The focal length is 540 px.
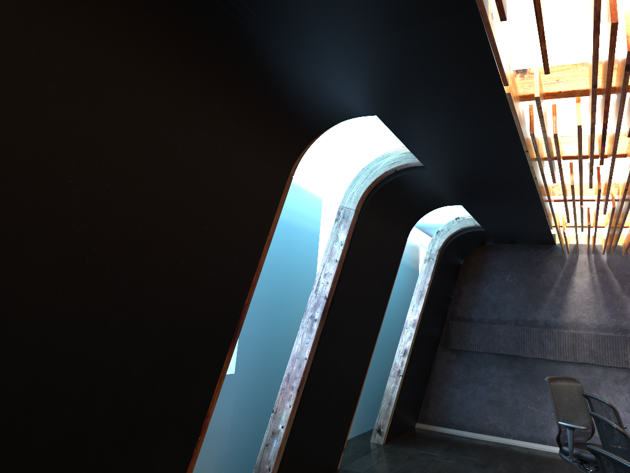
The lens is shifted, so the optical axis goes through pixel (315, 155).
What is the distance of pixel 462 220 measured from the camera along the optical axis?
7.93 metres

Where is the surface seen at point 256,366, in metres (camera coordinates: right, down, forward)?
(-0.61, 2.18, 5.60)

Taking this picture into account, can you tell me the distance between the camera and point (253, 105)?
326 centimetres

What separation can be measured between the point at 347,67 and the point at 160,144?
3.65 feet

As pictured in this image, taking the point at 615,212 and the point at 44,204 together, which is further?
the point at 615,212

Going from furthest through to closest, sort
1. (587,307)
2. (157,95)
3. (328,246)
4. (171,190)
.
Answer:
(587,307) → (328,246) → (171,190) → (157,95)

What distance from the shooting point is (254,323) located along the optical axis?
560 centimetres

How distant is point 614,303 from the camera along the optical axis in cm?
822

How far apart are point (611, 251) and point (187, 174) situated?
760cm

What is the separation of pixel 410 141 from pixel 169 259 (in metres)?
2.10

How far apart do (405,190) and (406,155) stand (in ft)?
2.01

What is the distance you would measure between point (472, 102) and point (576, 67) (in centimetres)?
64

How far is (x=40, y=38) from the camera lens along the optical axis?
213 cm

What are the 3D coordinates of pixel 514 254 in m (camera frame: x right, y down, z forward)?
(3.34, 1.66, 9.03)

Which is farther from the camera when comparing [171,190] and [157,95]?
[171,190]

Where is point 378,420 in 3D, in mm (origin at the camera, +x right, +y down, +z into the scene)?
(892, 3743, 7632)

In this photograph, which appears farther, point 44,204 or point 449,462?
point 449,462

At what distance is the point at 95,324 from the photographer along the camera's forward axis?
2665 mm

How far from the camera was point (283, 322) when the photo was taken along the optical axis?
614 centimetres

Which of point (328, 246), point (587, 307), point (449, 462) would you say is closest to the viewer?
point (328, 246)

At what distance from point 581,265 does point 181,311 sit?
7.38 meters

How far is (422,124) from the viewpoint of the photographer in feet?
12.6

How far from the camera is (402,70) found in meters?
3.05
